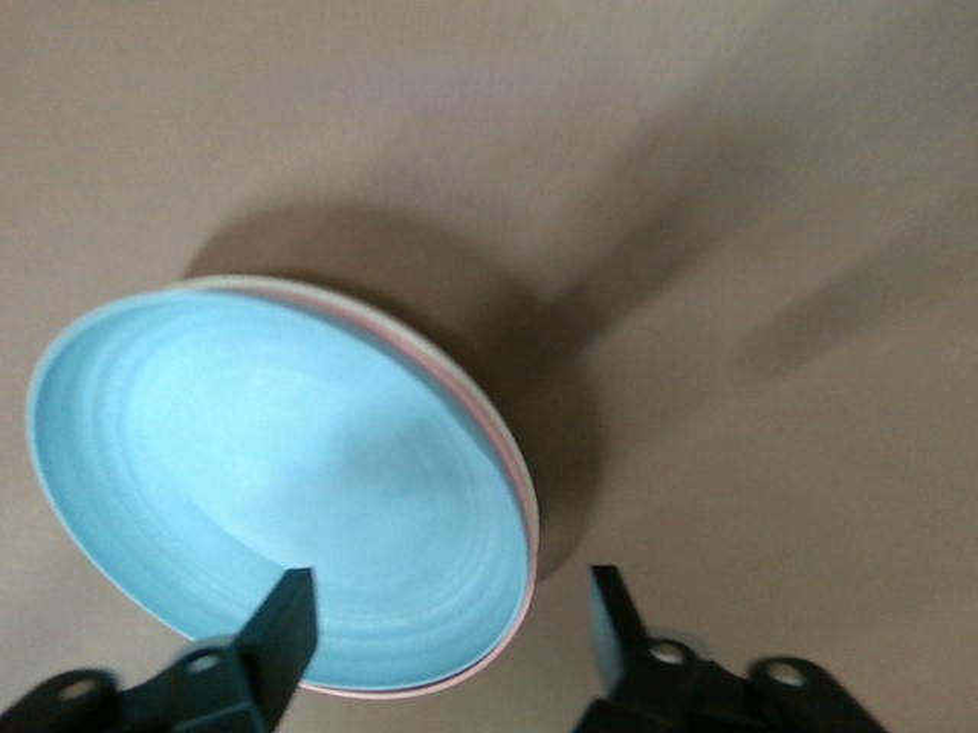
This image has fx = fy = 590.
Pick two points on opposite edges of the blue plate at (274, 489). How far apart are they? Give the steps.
True size ≈ 19.2 cm
Edge pixels: (35, 369), (535, 580)
Size in the image = √((535 - 35)² + (580 - 369)²) = 543 px
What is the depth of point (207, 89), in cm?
19.8
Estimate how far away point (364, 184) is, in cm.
20.2
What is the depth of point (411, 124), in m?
0.190
